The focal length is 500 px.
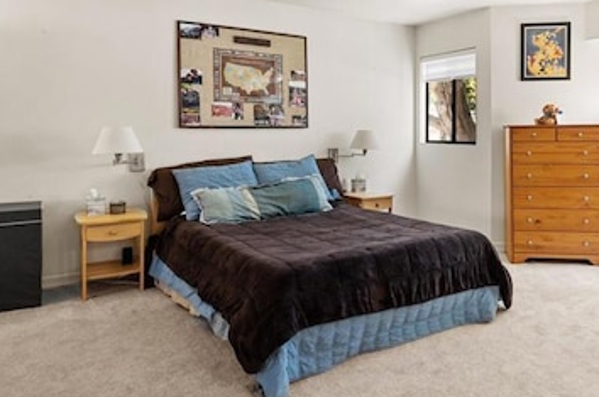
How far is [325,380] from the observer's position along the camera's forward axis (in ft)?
8.57

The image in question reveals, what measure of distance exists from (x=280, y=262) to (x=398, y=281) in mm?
712

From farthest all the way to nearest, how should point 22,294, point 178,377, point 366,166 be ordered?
point 366,166
point 22,294
point 178,377

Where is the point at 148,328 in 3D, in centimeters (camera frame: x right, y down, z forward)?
(-93, 81, 345)

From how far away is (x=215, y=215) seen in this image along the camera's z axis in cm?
398

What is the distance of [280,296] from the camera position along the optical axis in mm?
2520

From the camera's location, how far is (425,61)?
579 cm

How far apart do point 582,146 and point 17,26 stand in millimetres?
4878

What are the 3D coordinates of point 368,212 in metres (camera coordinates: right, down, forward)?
(0.61, 0.11, 4.28)

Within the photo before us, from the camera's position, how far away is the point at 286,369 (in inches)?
99.3

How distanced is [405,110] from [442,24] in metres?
1.11

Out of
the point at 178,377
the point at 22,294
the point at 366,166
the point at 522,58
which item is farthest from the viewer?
the point at 366,166

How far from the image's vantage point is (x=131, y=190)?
15.1 feet

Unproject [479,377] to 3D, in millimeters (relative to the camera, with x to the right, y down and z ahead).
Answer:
(928, 910, 2503)

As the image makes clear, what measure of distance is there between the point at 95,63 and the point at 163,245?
64.4 inches

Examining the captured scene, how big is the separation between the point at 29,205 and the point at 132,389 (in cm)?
200

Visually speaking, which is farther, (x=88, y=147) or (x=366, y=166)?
(x=366, y=166)

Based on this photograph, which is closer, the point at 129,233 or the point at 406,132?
the point at 129,233

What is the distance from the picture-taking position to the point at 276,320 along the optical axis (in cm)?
246

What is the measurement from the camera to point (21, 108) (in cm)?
418

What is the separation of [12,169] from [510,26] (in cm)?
467

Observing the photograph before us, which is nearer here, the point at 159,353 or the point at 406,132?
the point at 159,353

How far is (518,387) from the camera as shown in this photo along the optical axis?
237 centimetres
